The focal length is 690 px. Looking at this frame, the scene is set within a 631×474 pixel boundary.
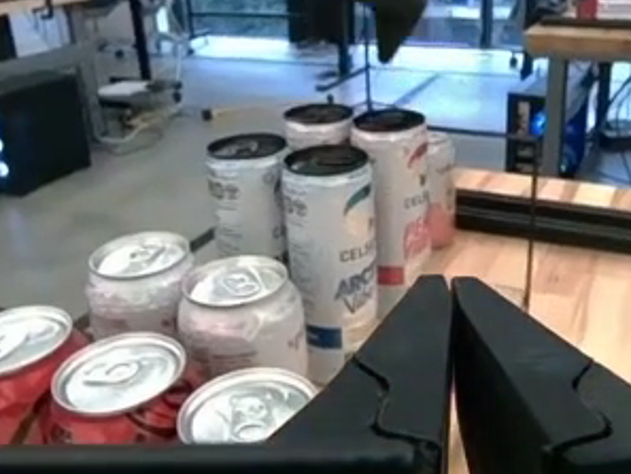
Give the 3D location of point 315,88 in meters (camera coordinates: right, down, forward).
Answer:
(0.005, -1.028, 4.706)

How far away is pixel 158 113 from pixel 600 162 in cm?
271.2

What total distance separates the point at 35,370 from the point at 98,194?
316.3 centimetres

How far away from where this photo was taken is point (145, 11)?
488.0 centimetres

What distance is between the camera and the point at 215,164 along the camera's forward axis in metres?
0.449

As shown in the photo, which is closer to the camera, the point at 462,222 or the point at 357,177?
the point at 357,177

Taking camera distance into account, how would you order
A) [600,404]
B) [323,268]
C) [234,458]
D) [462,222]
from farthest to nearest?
[462,222] > [323,268] > [600,404] > [234,458]

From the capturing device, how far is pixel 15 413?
309 mm

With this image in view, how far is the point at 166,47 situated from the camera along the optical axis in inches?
218.16

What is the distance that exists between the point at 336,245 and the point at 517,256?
0.355 m

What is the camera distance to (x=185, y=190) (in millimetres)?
3316

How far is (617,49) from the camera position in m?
1.944

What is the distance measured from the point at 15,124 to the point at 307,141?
3159 mm

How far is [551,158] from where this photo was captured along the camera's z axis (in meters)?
2.234

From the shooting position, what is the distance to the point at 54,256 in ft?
9.029

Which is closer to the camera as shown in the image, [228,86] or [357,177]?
[357,177]

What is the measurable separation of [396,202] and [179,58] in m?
5.315

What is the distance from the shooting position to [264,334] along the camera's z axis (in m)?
0.354

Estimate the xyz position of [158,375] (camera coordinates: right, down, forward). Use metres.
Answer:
(-0.064, 0.056, 0.296)

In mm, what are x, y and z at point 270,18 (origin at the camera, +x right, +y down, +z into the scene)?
(-350, -1744, 5419)

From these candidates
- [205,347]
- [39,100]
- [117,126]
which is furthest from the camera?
[117,126]

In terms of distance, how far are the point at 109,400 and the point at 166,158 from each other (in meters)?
3.573

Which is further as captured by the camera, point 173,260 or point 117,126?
point 117,126
